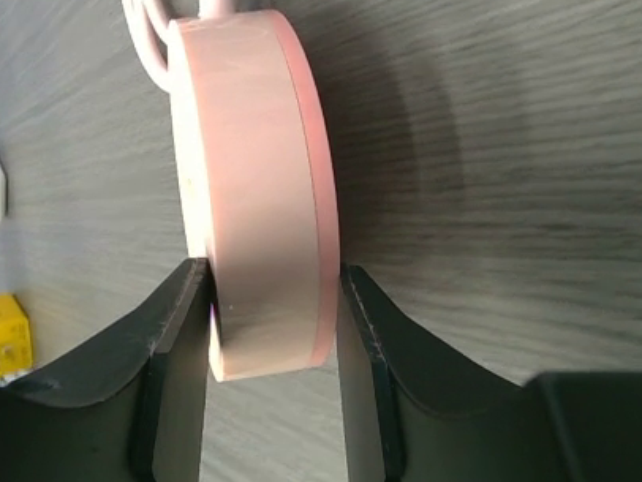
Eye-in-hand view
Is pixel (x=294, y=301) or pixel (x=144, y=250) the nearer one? pixel (x=294, y=301)
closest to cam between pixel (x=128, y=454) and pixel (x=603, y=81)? pixel (x=128, y=454)
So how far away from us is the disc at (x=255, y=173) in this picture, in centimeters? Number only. 12.6
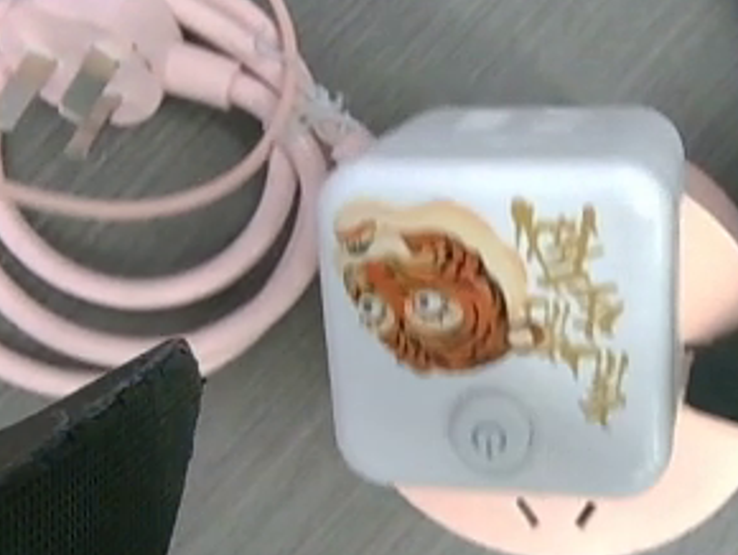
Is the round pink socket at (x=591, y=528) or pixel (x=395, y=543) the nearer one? round pink socket at (x=591, y=528)
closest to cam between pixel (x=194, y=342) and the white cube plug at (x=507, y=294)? white cube plug at (x=507, y=294)
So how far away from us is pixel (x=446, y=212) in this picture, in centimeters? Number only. 14.8
